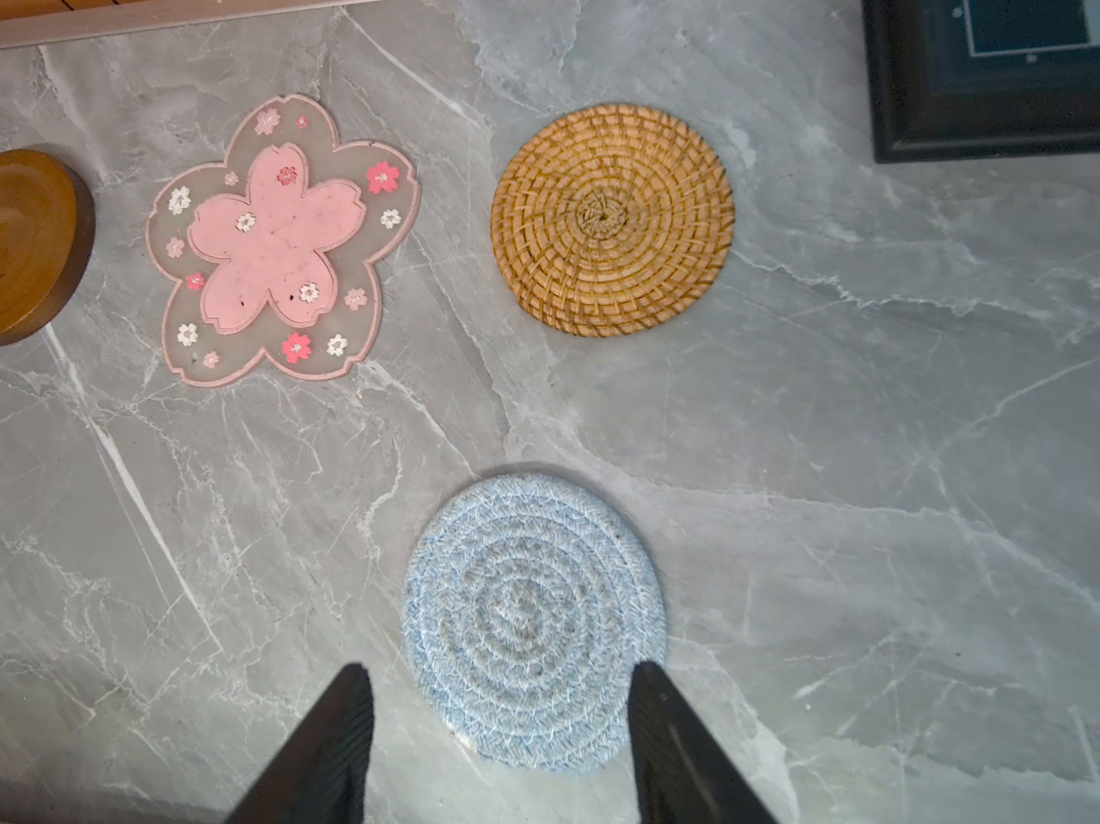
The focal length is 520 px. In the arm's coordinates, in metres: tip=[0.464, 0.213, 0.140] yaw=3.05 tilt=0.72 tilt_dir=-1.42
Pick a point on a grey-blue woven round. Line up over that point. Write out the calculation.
Grey-blue woven round: at (534, 611)
Where the gripper would land: (555, 597)
Gap right in the picture: about -0.009 m
Gap up in the picture: about -0.005 m
Picture right, in the arm's axes = (cos(yaw), sin(yaw)) = (cos(3.05), sin(3.05)) = (-0.996, 0.091)
Picture up, in the arm's axes = (-sin(yaw), cos(yaw)) = (-0.091, -0.996)
Move = gap right * picture right + gap up * picture up = -0.009 * (-0.996, 0.091) + (-0.005) * (-0.091, -0.996) = (0.009, 0.004) m
New position = tip + move = (0.464, 0.213) + (0.009, 0.004) = (0.473, 0.217) m
Distance to move = sqrt(0.009^2 + 0.004^2) = 0.010 m
Lined up before moving (within 0.02 m)? 0.010 < 0.02, so yes
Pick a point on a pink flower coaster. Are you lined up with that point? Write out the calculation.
Pink flower coaster: at (272, 228)
Where the gripper would land: (555, 597)
Gap right in the picture: about -0.143 m
Gap up in the picture: about 0.168 m
Picture right, in the arm's axes = (cos(yaw), sin(yaw)) = (cos(3.05), sin(3.05)) = (-0.996, 0.091)
Picture up, in the arm's axes = (-sin(yaw), cos(yaw)) = (-0.091, -0.996)
Move = gap right * picture right + gap up * picture up = -0.143 * (-0.996, 0.091) + 0.168 * (-0.091, -0.996) = (0.127, -0.180) m
New position = tip + move = (0.464, 0.213) + (0.127, -0.180) = (0.591, 0.033) m
Distance to move = sqrt(0.127^2 + (-0.180)^2) = 0.220 m
Lined up (within 0.02 m)? 0.220 >= 0.02, so no
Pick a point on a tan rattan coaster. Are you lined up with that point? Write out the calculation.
Tan rattan coaster: at (611, 209)
Where the gripper would land: (555, 597)
Gap right in the picture: about 0.030 m
Gap up in the picture: about 0.156 m
Picture right, in the arm's axes = (cos(yaw), sin(yaw)) = (cos(3.05), sin(3.05)) = (-0.996, 0.091)
Picture up, in the arm's axes = (-sin(yaw), cos(yaw)) = (-0.091, -0.996)
Move = gap right * picture right + gap up * picture up = 0.030 * (-0.996, 0.091) + 0.156 * (-0.091, -0.996) = (-0.044, -0.153) m
New position = tip + move = (0.464, 0.213) + (-0.044, -0.153) = (0.420, 0.060) m
Distance to move = sqrt((-0.044)^2 + (-0.153)^2) = 0.159 m
Lined up (within 0.02 m)? 0.159 >= 0.02, so no
